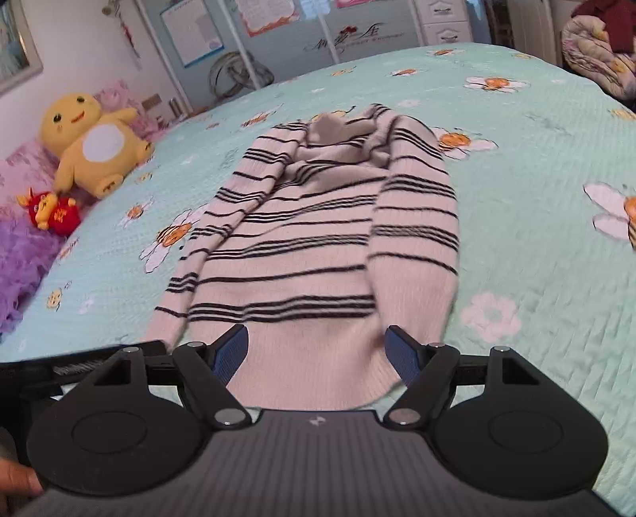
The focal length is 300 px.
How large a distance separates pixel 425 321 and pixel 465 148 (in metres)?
0.32

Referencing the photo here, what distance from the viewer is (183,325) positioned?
32.5cm

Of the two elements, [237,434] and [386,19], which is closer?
[237,434]

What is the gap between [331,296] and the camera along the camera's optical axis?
26.8cm

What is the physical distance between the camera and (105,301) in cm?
45.4

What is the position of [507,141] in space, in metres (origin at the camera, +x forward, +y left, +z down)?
(0.384, -0.304, -0.191)

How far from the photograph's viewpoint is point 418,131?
37.7 centimetres

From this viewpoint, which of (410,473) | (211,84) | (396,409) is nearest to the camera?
(410,473)

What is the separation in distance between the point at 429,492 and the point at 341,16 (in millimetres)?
2403

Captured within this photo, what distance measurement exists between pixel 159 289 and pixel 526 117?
725mm

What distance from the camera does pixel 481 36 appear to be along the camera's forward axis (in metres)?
2.23

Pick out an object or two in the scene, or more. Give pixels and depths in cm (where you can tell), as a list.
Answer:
- yellow plush toy (92, 146): 97.6 cm
- small red toy (52, 210)

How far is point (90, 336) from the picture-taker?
39.6 centimetres

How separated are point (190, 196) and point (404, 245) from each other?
0.54 meters

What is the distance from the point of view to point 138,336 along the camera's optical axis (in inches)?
13.95

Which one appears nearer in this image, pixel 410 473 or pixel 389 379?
pixel 410 473

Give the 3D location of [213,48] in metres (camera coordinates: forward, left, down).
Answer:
(1.836, 0.859, -1.700)

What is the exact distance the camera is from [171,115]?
1.87 m
